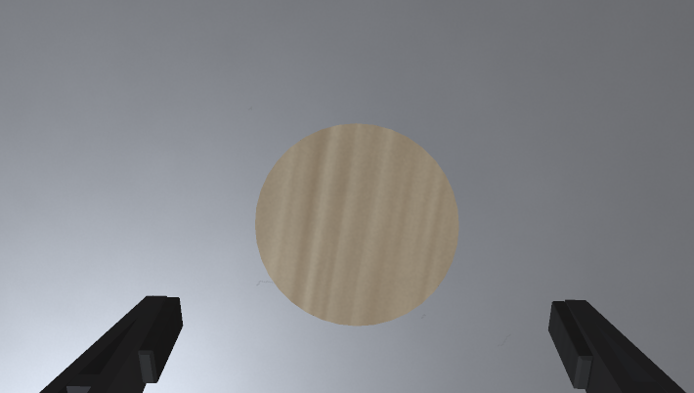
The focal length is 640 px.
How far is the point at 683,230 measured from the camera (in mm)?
224

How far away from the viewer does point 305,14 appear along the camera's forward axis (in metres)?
0.225

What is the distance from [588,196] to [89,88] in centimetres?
18.4

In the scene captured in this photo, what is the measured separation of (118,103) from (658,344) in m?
0.214

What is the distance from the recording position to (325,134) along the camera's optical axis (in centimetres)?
14.5

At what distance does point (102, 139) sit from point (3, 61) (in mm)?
46

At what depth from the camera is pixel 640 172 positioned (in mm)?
223

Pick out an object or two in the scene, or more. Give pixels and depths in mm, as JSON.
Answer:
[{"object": "cylinder", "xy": [357, 224], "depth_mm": 147}]

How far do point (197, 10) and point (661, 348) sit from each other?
20.6cm

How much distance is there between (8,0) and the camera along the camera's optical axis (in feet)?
0.758

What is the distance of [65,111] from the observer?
234mm

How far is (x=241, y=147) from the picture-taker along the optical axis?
23.1 centimetres

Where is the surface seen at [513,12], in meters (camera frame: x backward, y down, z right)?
(-0.220, -0.064, 0.058)

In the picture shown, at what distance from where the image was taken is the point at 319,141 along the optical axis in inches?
5.72

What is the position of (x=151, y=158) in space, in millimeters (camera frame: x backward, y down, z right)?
(-233, -14, -72)
